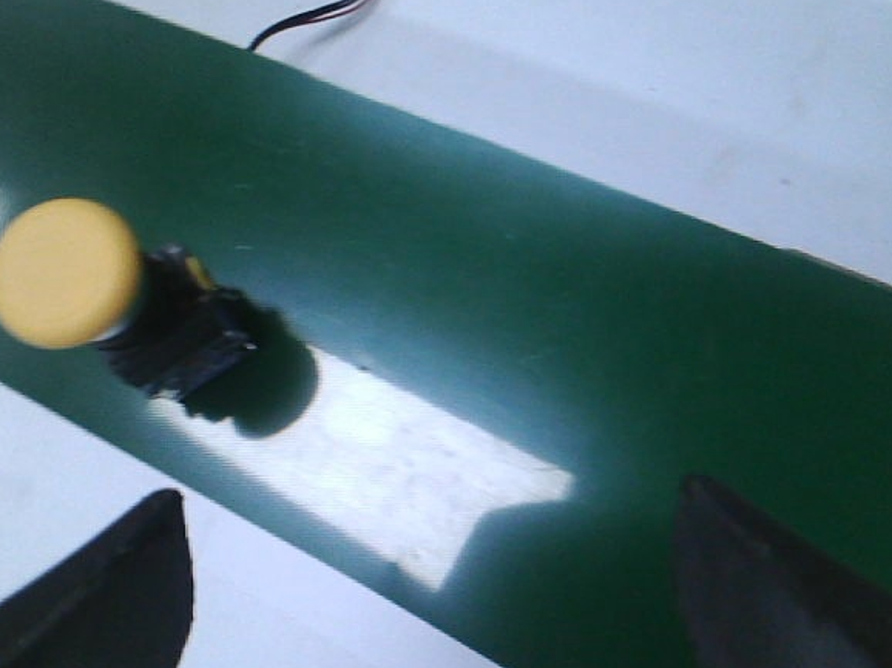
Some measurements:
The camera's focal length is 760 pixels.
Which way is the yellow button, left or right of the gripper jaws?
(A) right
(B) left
(B) left
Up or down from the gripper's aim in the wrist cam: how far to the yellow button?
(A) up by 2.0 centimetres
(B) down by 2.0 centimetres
(A) up by 2.0 centimetres
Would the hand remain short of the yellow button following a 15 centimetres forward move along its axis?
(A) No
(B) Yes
(A) No
